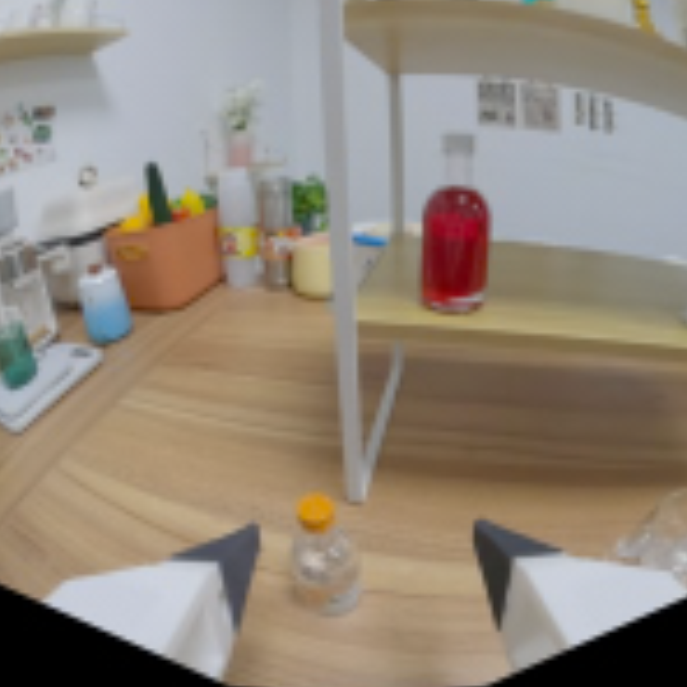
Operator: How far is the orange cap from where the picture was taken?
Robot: 182 mm
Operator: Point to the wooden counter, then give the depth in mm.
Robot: (187, 443), 370 mm
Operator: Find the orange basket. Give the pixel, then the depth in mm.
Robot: (164, 262), 608 mm
